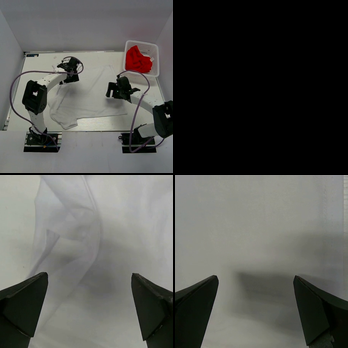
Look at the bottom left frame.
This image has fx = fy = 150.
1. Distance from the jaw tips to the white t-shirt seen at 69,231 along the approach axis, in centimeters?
8.1 cm
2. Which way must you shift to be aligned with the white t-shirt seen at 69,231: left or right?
left
